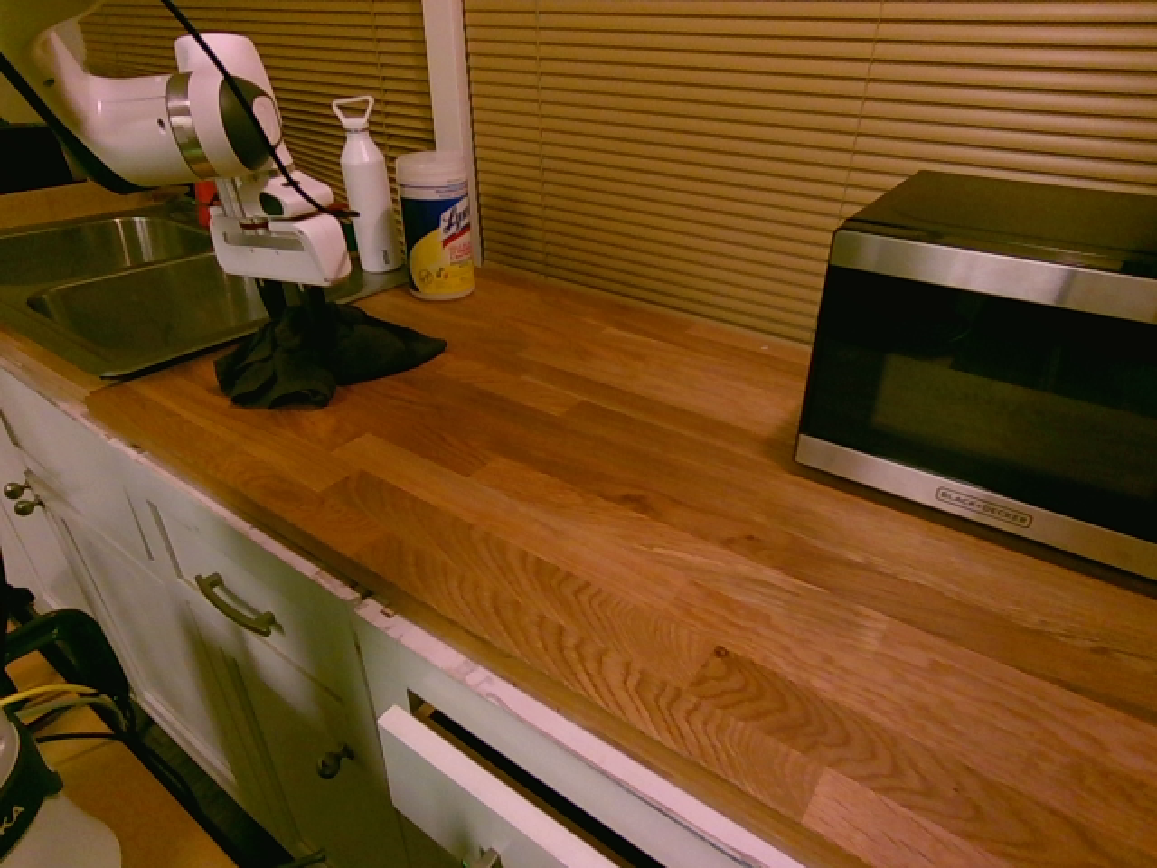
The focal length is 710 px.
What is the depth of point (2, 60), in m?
0.545
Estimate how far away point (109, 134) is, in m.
0.643
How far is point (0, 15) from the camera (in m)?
0.496
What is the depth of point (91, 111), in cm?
63.0
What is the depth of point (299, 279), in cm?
81.4
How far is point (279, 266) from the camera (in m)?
0.821
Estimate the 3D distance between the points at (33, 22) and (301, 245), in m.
0.307
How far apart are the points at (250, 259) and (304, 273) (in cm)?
9.3
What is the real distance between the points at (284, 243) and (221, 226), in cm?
10.7
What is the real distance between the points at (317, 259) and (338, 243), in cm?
3.3
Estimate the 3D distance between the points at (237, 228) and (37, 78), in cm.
27.0
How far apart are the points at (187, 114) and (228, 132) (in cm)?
3.6
